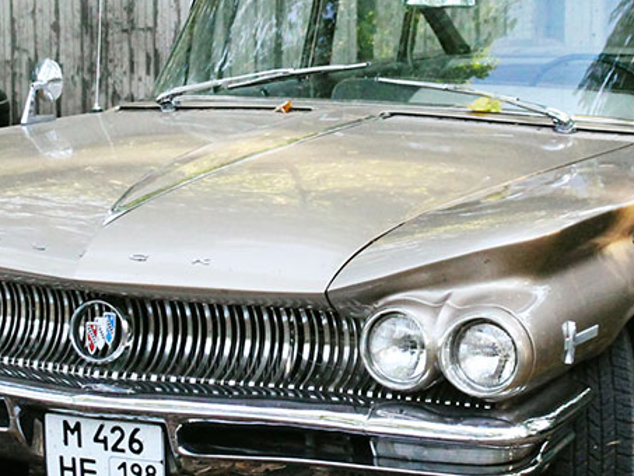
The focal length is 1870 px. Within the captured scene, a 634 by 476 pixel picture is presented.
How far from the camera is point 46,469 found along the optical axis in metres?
4.37

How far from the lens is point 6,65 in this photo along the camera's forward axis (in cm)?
1138

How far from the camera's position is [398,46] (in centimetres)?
563

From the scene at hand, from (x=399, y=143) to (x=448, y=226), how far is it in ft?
2.89

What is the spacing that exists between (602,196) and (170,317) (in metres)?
1.05

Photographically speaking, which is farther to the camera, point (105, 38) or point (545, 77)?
point (105, 38)

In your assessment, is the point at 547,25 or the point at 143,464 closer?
the point at 143,464

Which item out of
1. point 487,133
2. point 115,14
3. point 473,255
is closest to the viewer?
point 473,255

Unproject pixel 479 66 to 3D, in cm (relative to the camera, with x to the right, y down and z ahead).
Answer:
(48, -50, 546)

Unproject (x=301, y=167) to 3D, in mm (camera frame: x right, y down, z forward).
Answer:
(-39, -180, 4753)

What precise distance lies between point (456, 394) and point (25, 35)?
25.1 feet

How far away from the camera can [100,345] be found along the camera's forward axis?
4.32 meters

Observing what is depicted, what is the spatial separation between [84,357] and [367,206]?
2.44ft

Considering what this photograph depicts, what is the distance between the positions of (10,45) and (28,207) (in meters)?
6.95

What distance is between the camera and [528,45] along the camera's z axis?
544 centimetres

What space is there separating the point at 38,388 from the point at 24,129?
1564 millimetres

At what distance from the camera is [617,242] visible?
14.5 ft

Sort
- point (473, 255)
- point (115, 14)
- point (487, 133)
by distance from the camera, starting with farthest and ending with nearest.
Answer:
point (115, 14)
point (487, 133)
point (473, 255)

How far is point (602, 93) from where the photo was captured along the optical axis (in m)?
5.32

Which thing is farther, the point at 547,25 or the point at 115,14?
the point at 115,14

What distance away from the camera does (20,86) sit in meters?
11.4

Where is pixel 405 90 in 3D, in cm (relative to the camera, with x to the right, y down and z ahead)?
(26, -44, 550)

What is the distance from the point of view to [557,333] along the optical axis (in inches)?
160
